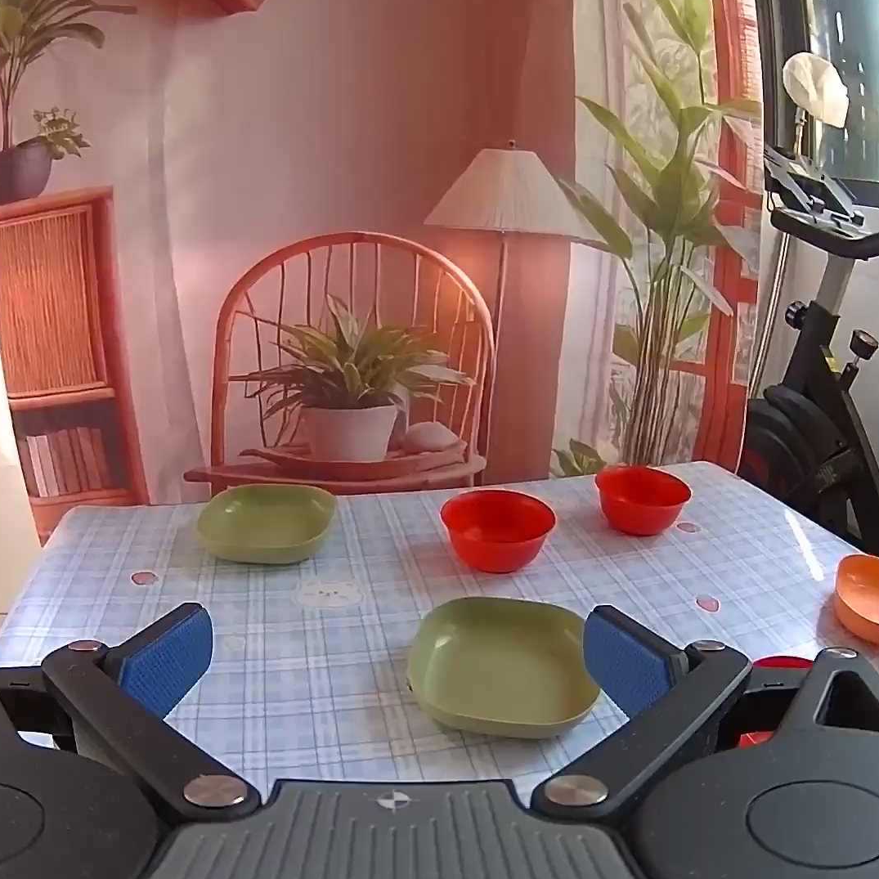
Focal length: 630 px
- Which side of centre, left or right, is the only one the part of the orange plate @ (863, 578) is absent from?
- left
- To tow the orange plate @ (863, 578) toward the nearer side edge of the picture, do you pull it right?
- yes
